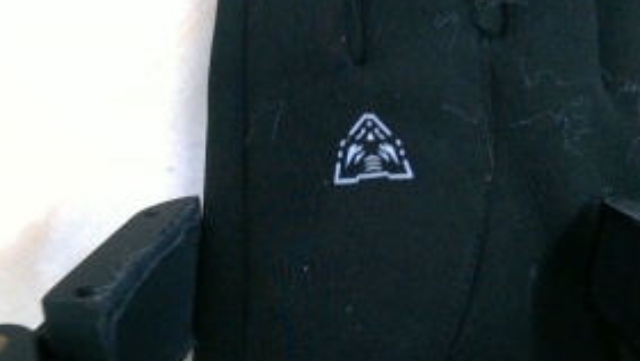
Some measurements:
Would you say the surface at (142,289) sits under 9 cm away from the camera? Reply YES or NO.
YES.

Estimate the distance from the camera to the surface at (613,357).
Looks like 8.4 cm.

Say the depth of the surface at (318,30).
It's 9.2 cm away.

